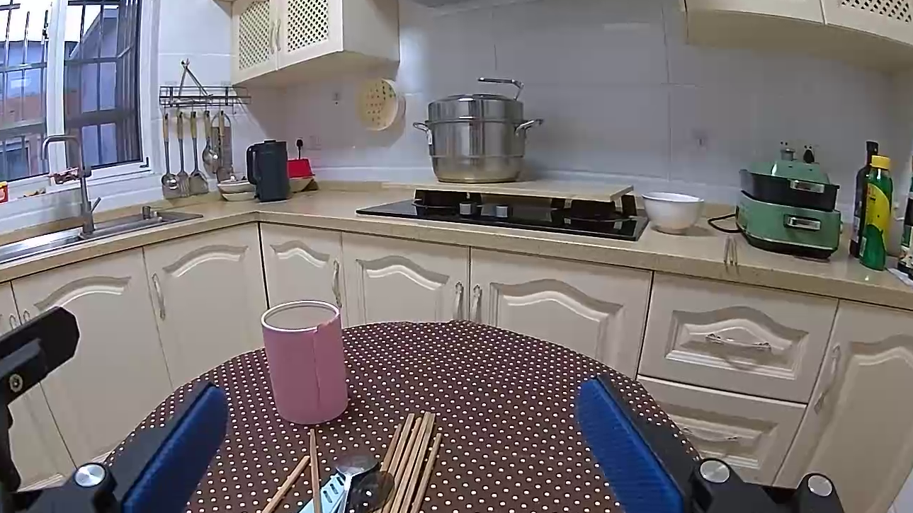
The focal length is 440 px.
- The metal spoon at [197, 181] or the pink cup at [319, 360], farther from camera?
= metal spoon
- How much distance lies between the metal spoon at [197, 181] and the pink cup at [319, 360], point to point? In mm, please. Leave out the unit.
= 1667
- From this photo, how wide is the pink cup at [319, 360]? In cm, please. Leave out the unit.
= 8.2
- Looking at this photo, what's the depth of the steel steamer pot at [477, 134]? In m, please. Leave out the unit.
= 1.143
